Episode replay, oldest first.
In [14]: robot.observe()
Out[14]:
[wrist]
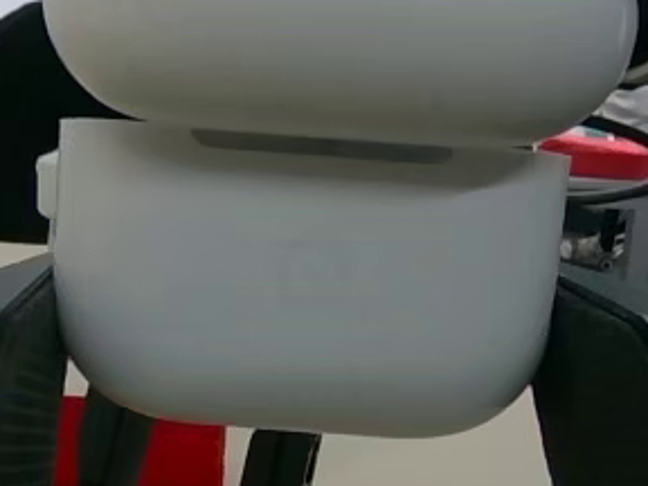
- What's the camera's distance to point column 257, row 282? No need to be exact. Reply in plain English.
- The range from the camera to point column 257, row 282 is 85 millimeters.
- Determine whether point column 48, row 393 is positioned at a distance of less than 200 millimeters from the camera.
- Yes.
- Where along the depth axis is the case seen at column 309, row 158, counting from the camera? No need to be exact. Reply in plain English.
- The distance between the lens and the case seen at column 309, row 158 is 84 millimeters.
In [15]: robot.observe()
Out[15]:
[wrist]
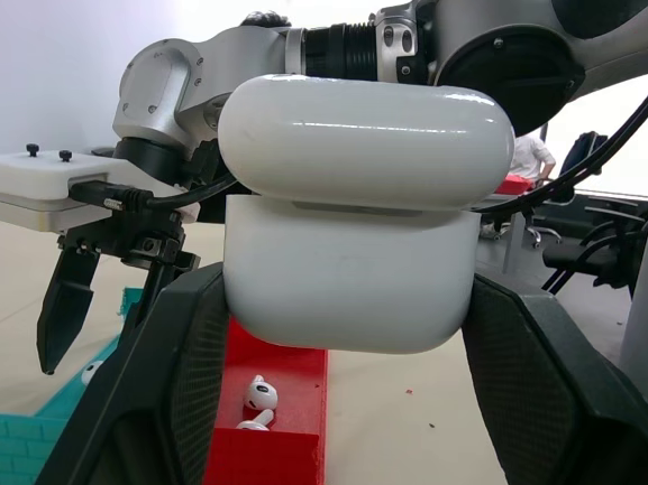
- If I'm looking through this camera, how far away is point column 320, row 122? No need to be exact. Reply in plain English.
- The distance from the camera to point column 320, row 122 is 73 millimeters.
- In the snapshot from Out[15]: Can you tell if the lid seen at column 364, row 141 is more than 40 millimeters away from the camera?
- Yes.
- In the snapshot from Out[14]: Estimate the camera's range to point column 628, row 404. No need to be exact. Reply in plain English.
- From the look of it, point column 628, row 404 is 78 millimeters from the camera.
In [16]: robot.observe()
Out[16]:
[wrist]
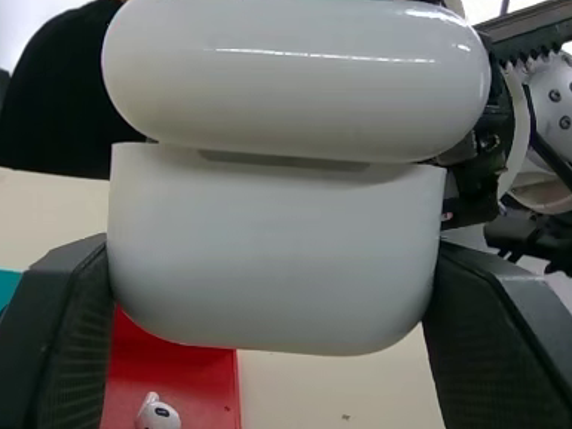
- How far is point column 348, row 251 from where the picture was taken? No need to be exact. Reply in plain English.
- The scene depth at point column 348, row 251 is 84 millimeters.
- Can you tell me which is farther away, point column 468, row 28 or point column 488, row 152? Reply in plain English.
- Measured from the camera, the farther of point column 468, row 28 and point column 488, row 152 is point column 488, row 152.
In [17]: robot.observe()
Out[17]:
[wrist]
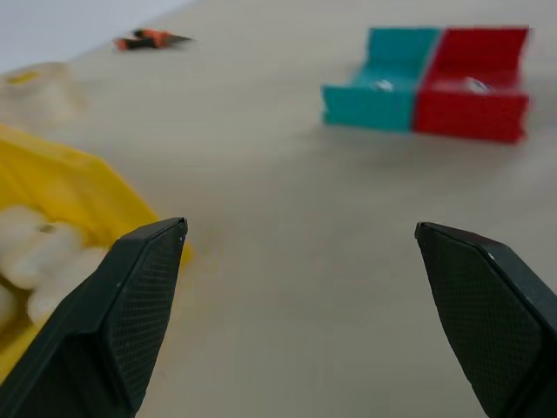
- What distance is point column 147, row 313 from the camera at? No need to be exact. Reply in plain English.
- The camera is separated from point column 147, row 313 by 71 millimeters.
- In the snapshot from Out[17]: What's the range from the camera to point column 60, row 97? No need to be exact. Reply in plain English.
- The camera's distance to point column 60, row 97 comes out to 408 millimeters.
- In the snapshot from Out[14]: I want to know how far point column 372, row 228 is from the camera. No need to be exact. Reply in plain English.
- Relative to the camera, point column 372, row 228 sits at a depth of 85 millimeters.
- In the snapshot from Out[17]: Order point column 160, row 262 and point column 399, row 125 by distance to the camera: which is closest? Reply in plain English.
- Of the two, point column 160, row 262 and point column 399, row 125, the one nearest the camera is point column 160, row 262.
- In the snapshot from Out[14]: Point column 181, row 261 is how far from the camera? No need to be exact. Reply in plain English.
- In camera coordinates, point column 181, row 261 has a depth of 84 millimeters.
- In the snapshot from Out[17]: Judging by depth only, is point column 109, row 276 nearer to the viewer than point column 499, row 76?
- Yes.
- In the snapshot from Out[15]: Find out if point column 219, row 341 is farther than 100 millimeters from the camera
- No.
